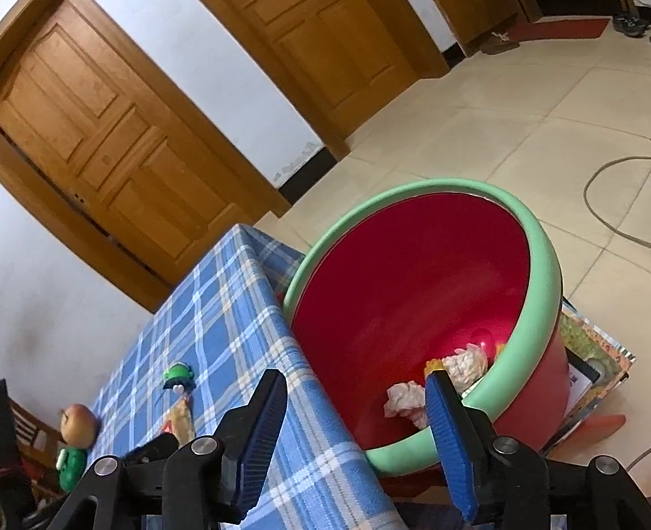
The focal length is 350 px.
The depth of the surface at (593, 33) is 48.2 inches.
From the viewpoint of this photo, the surface at (201, 363) is 12.5 inches away.
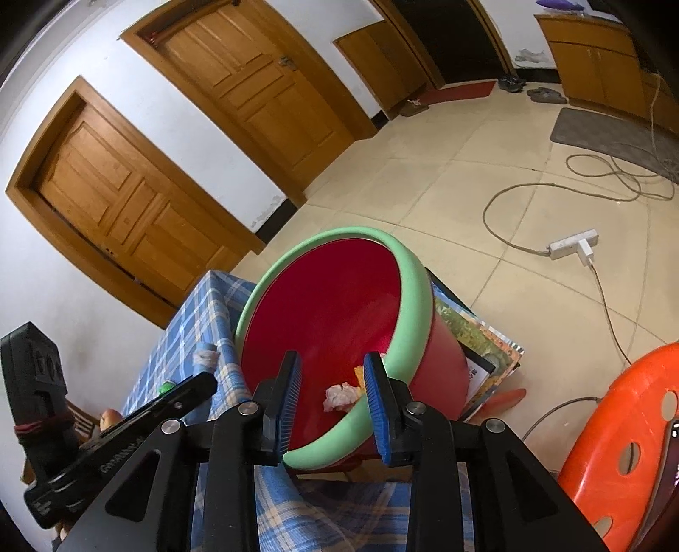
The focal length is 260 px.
The depth of the surface at (535, 395) is 17.1 inches.
From the viewpoint of this photo, the surface at (531, 436) is 15.4 inches away.
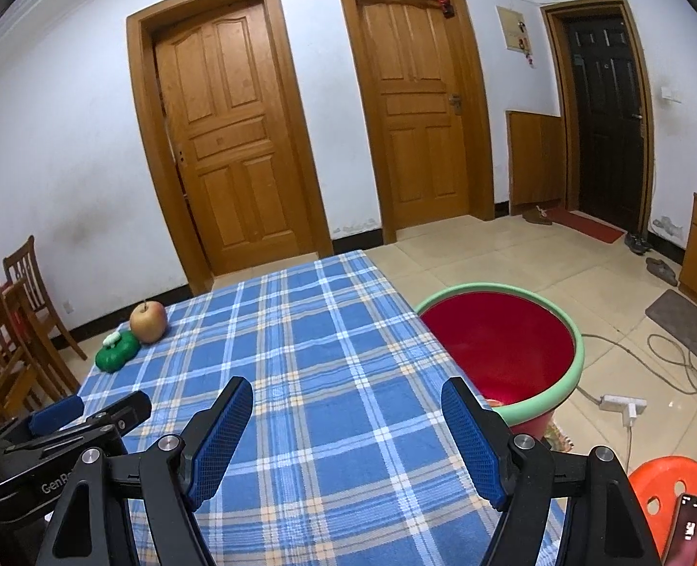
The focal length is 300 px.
The depth of the surface at (365, 531) is 6.0 inches.
From the viewpoint of this photo, the surface at (238, 150) is 69.3 inches away.
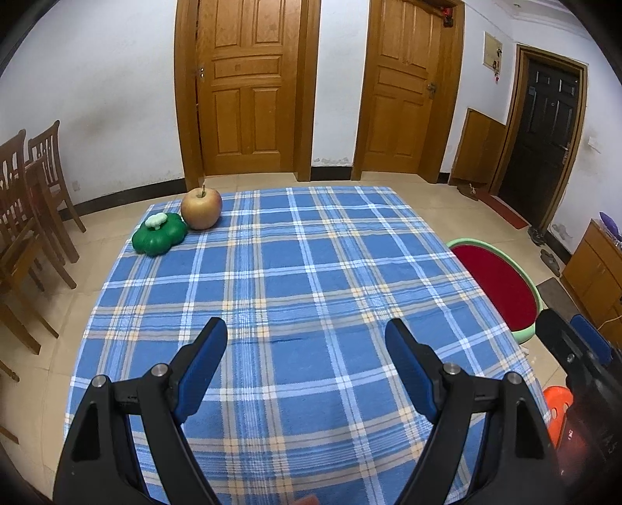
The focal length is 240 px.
The depth of the surface at (177, 117) is 50.0 inches.
From the viewpoint of this photo, the surface at (425, 379) is 2.7 inches away.
